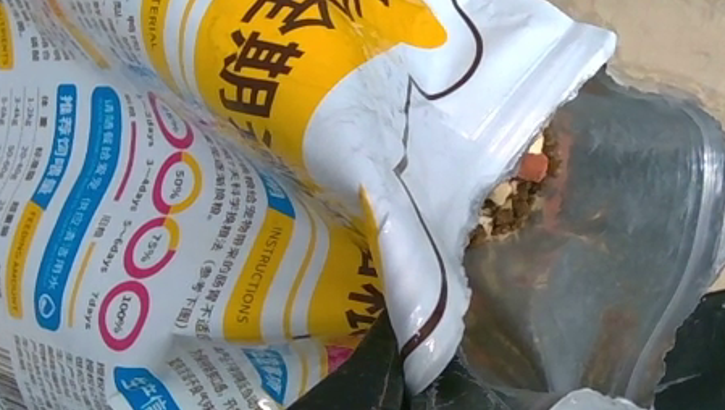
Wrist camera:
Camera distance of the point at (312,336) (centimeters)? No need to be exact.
18 cm
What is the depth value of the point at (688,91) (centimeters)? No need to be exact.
50 cm
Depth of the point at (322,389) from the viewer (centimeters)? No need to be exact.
10 cm
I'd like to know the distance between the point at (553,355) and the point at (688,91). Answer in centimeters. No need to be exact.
37 cm
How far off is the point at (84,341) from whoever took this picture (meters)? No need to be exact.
0.21 m
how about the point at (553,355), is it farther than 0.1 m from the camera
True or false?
true
